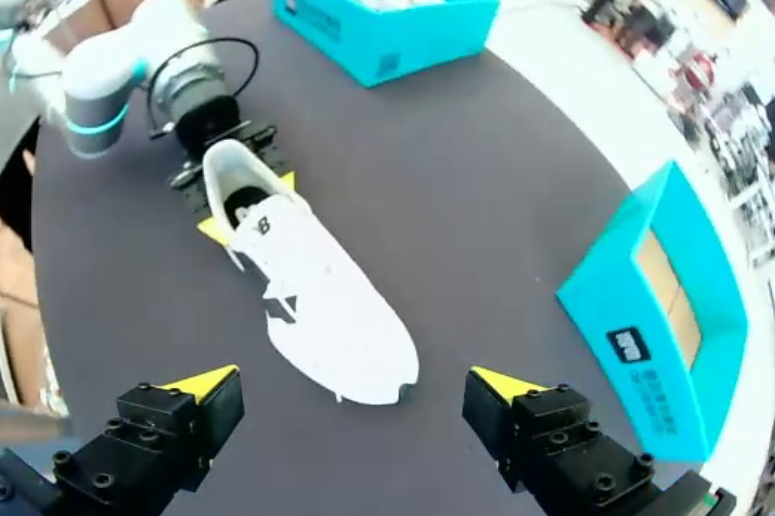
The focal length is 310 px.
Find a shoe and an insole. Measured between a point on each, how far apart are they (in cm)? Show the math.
Shoe: at (336, 330), depth ≈ 25.2 cm
Insole: at (247, 197), depth ≈ 32.2 cm
Gap across the image ≈ 16.2 cm
Depth gap = 32.2 − 25.2 = 7.0 cm
Straight-line distance = √(gap across the image² + depth gap²) = √(16.2² + 7.0²) = 17.6 cm
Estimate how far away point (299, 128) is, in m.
0.41
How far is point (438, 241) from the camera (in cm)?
36.0
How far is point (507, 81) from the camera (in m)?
0.48
